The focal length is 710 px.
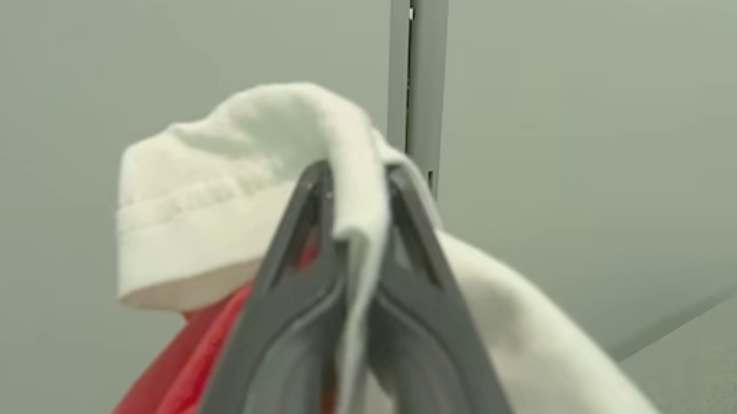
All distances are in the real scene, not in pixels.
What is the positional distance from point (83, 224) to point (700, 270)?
115.5 cm

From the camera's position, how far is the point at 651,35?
105.3cm

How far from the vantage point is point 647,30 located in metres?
1.039

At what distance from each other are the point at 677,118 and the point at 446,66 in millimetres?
552

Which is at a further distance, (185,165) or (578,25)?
(578,25)

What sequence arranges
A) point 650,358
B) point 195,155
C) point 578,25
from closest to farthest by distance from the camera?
1. point 195,155
2. point 650,358
3. point 578,25

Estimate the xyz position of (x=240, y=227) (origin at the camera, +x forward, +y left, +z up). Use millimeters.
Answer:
(111, 20, -3)

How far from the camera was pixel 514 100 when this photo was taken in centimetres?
87.9

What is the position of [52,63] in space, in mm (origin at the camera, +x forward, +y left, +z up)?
(510, 239, 108)

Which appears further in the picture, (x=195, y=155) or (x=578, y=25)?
(x=578, y=25)

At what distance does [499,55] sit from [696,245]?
688 millimetres

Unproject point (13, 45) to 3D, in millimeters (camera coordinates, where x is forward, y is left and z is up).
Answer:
(489, 258, 118)

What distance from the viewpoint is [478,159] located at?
0.862 meters

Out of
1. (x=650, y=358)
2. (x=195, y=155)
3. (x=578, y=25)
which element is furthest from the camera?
(x=578, y=25)

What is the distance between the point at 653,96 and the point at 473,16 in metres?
0.435

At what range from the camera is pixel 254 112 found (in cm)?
11.1

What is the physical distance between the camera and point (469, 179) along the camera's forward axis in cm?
86.0

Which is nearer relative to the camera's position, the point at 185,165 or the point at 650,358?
the point at 185,165

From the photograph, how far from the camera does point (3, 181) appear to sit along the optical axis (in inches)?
19.98

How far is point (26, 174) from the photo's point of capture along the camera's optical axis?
518 mm

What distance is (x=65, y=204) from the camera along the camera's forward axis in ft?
1.781

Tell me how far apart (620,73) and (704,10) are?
0.254 metres

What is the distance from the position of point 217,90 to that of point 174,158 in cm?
51.3
